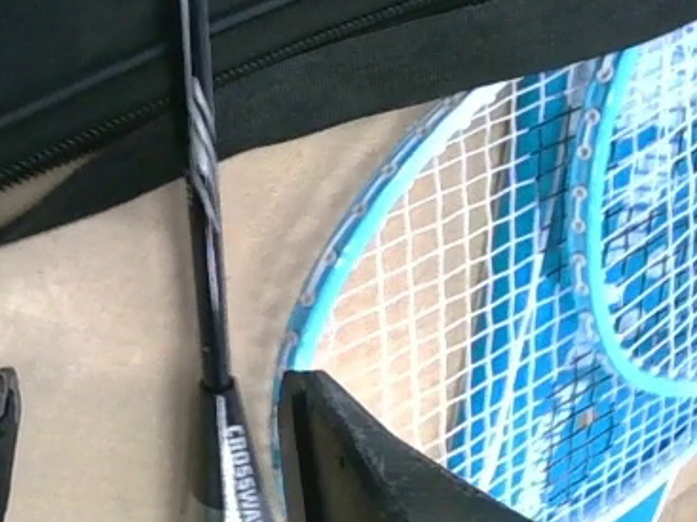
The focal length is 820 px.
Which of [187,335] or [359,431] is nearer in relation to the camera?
[359,431]

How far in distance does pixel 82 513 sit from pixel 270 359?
0.060 metres

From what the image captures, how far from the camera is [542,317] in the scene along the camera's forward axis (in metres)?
0.260

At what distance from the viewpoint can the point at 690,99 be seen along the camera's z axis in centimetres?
25.6

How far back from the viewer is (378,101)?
18.4 centimetres

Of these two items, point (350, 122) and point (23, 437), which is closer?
point (23, 437)

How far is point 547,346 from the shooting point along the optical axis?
0.267 meters

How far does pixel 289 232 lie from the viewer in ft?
0.645

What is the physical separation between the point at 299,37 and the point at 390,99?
0.091 feet

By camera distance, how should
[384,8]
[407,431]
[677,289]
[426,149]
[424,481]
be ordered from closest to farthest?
[424,481] → [384,8] → [426,149] → [407,431] → [677,289]

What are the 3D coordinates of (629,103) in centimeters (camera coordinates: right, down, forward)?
(7.6, -4.4, 24.1)

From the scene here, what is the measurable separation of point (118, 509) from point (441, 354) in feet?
0.335

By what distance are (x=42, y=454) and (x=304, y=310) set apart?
0.231 ft

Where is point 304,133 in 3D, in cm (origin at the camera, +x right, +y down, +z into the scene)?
(-1.0, -2.8, 18.0)

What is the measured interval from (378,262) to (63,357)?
0.084m

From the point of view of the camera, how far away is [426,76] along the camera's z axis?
0.187 meters

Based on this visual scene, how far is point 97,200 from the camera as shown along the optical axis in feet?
0.518

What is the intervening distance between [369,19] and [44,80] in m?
0.072

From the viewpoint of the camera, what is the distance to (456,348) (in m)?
0.248

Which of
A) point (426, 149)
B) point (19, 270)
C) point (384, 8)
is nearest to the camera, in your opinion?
point (19, 270)

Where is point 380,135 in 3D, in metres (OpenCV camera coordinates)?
(0.007, -0.030, 0.201)

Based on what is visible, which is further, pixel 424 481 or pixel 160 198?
pixel 160 198

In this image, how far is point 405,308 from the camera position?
8.98 inches
